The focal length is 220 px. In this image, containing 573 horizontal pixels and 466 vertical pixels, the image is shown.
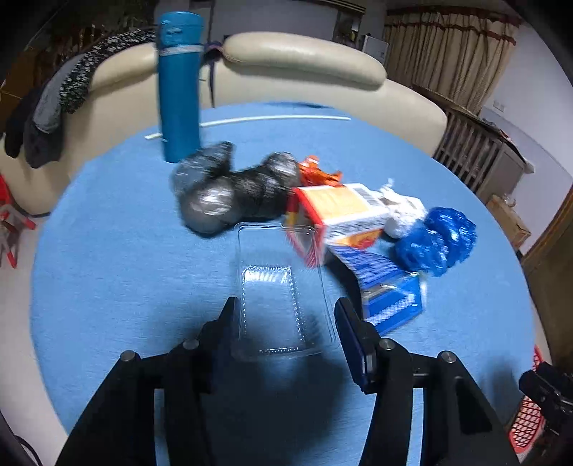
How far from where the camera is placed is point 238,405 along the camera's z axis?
0.353 feet

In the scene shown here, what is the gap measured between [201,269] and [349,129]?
521 mm

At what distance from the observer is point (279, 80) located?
0.530 metres

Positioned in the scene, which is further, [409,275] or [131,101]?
[131,101]

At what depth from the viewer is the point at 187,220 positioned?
0.186 m

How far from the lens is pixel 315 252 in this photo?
18.4cm

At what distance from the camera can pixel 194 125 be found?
262mm

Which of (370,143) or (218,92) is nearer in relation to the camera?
(370,143)

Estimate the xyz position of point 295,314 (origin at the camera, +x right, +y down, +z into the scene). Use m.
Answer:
(0.007, 0.050, 0.158)

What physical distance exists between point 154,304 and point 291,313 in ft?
0.347

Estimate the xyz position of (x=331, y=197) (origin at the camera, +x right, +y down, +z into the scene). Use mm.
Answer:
(39, -42, 182)

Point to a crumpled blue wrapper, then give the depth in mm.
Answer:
(436, 240), 175 mm

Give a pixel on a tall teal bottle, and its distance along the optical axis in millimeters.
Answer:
[178,85], 203 millimeters

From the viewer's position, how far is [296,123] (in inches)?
18.26

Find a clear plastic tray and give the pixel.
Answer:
[277,286]

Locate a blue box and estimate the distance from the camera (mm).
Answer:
(387,293), 153 mm

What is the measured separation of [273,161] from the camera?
0.204 metres

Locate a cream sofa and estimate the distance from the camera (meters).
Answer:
(304, 68), 0.491 meters

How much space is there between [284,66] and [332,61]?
0.144 m

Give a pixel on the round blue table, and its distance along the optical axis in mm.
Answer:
(107,258), 158 mm

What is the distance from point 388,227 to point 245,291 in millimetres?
156

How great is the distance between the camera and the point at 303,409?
112 millimetres

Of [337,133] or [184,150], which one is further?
[337,133]
